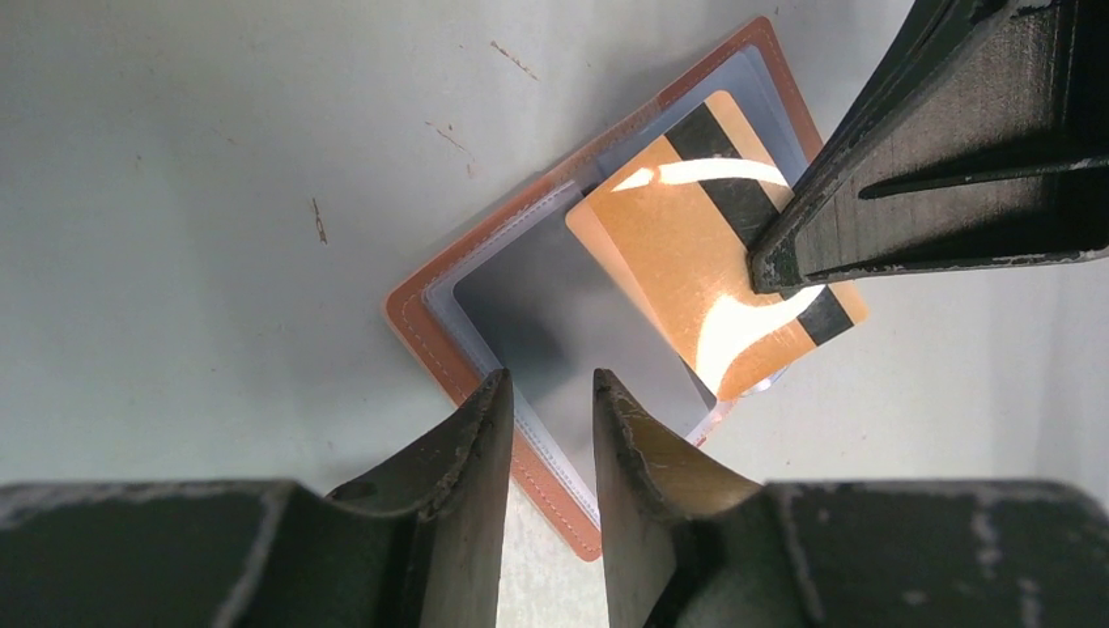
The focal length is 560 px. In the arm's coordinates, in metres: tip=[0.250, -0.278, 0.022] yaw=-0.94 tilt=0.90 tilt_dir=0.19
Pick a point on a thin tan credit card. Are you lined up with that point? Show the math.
Thin tan credit card: pixel (667, 223)
Going straight down, the gripper lands at: (529, 374)
Gap right in the image ≈ 0.035 m
Gap up in the image ≈ 0.043 m
Image right, in the arm's axes = (cos(yaw), sin(yaw)) = (cos(-0.94), sin(-0.94)) = (0.590, -0.808)
Image up, in the arm's axes = (-sin(yaw), cos(yaw)) = (0.808, 0.590)
Move = gap right · image right + gap up · image up = 0.035 · (0.590, -0.808) + 0.043 · (0.808, 0.590) = (0.055, -0.003) m
Target = tip + move = (0.250, -0.278) + (0.055, -0.003) = (0.305, -0.281) m
Length of the move = √(0.055² + (-0.003)²) = 0.055 m
Lined up (within 0.02 m)? 0.055 ≥ 0.02, so no
